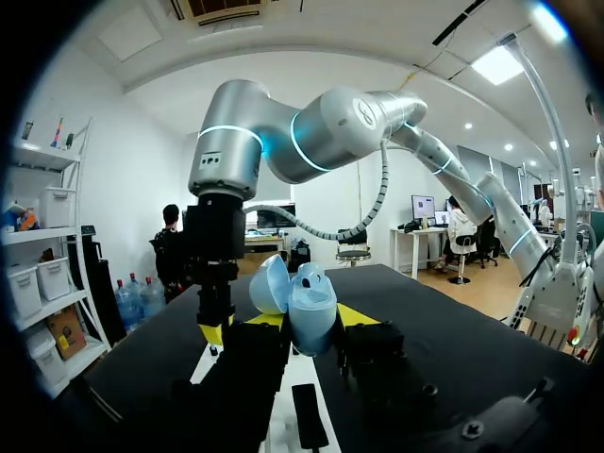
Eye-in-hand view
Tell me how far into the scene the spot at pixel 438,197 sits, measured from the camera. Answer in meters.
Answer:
2.92 m
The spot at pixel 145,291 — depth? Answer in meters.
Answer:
1.28 m
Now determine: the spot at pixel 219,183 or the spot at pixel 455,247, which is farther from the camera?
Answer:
The spot at pixel 455,247
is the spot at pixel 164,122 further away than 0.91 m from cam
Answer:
Yes
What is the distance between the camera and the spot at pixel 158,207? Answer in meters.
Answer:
2.11 m
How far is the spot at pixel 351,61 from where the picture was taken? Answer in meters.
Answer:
1.42 m
